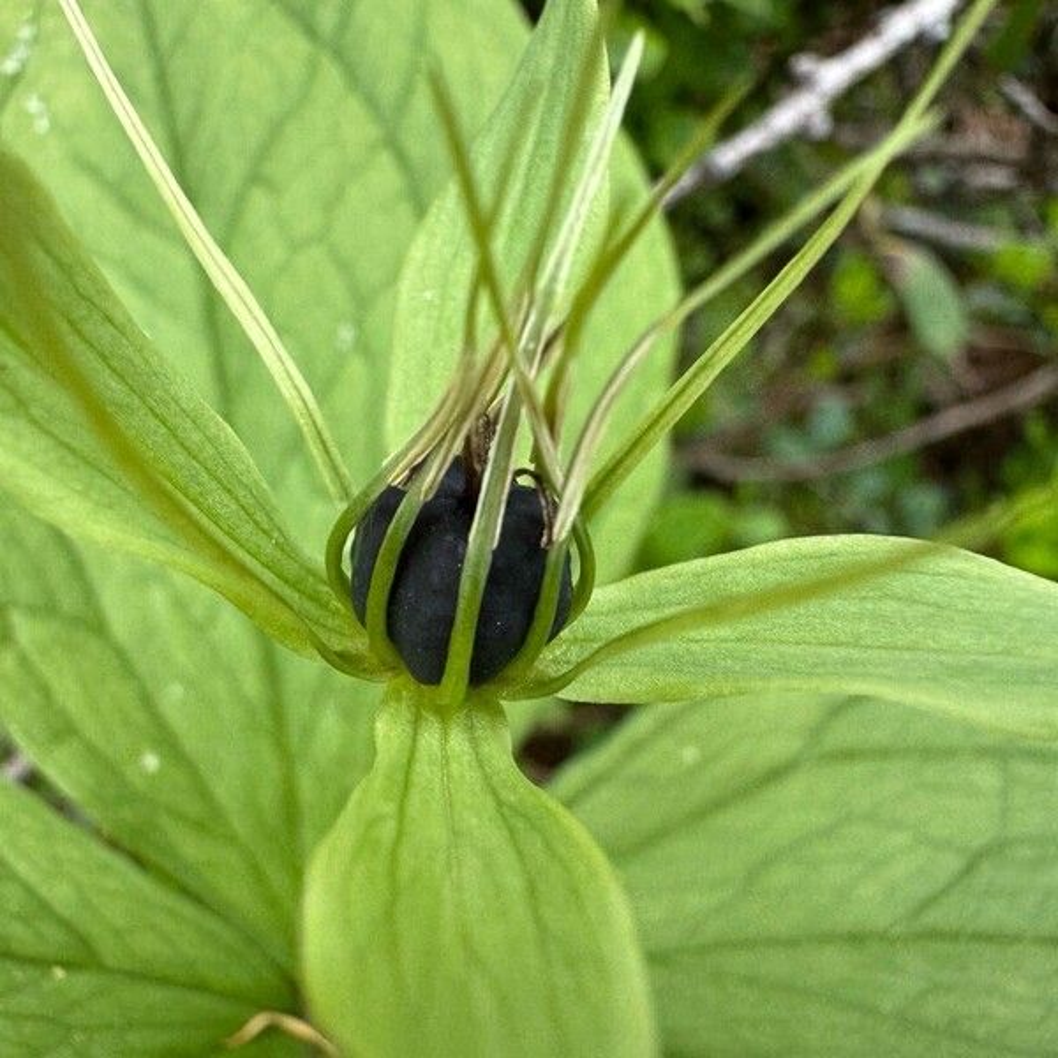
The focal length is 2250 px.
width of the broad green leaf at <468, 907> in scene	16 mm.
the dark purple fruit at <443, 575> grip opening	10 mm.
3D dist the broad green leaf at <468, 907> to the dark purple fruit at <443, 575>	16 mm.
